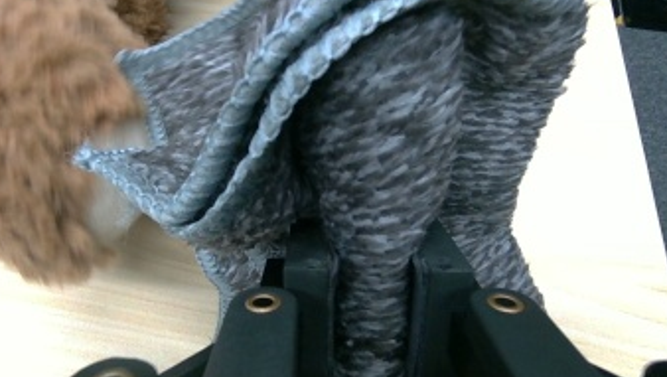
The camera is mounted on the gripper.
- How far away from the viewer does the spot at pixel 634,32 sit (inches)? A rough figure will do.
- Roughly 46 in
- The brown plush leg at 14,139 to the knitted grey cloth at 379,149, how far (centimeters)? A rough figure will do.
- Roughly 11 cm
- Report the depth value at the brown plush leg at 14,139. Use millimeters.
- Roughly 121 mm
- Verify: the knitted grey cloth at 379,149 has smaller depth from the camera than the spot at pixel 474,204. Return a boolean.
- True
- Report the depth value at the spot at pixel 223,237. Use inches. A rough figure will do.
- Roughly 3 in
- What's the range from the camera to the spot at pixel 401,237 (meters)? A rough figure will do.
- Roughly 0.08 m
